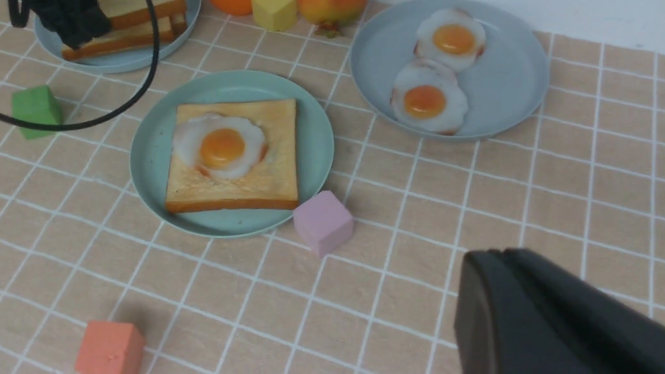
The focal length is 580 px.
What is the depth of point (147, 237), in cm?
50.5
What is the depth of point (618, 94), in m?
0.553
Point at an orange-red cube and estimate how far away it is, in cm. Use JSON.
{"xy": [110, 355], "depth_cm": 41.1}
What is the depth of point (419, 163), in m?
0.526
